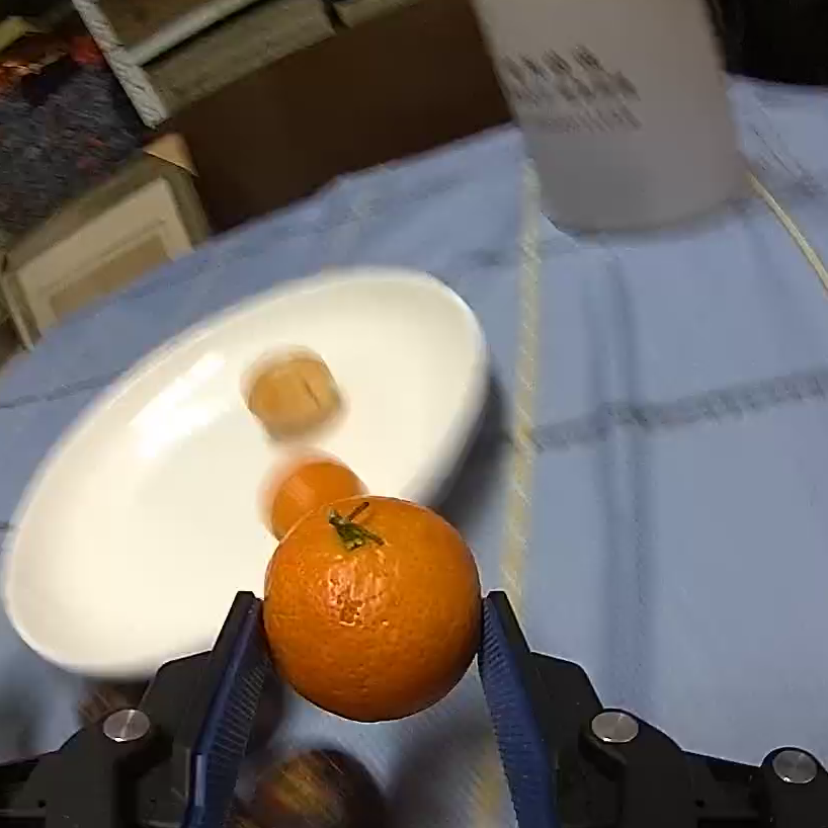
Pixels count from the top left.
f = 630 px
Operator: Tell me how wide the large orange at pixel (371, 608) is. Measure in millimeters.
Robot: ~40 millimeters
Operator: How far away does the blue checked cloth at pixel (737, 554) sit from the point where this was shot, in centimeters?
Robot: ~16.9 centimeters
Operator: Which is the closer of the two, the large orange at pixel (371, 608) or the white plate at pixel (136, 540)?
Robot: the large orange
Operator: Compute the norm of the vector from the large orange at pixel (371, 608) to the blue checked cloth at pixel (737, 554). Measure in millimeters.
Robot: ~131 millimeters
